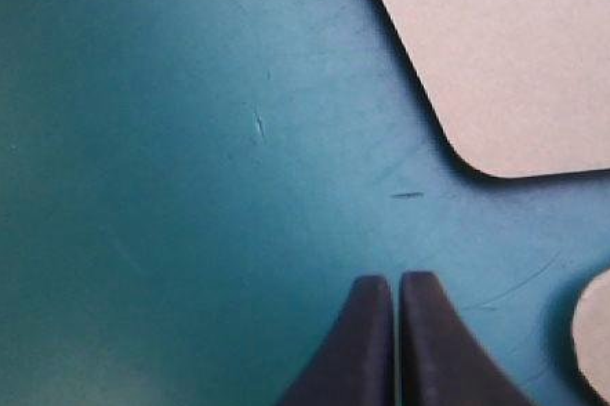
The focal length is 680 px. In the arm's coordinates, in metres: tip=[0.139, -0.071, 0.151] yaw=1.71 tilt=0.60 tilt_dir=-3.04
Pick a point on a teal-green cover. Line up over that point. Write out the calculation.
Teal-green cover: pixel (162, 124)
Spot straight below the gripper: (388, 319)
Offset right in the picture ≈ -0.069 m
Offset up in the picture ≈ 0.061 m
Picture right, in the arm's axes = (cos(yaw), sin(yaw)) = (cos(1.71), sin(1.71)) = (-0.139, 0.990)
Picture up, in the arm's axes = (-sin(yaw), cos(yaw)) = (-0.990, -0.139)
Move = offset right * picture right + offset up * picture up = -0.069 * (-0.139, 0.990) + 0.061 * (-0.990, -0.139) = (-0.051, -0.077) m
Goal = tip + move = (0.139, -0.071) + (-0.051, -0.077) = (0.088, -0.148) m
Distance to move = sqrt((-0.051)^2 + (-0.077)^2) = 0.092 m
Lined up before the move (within 0.02 m)? 0.092 >= 0.02, so no
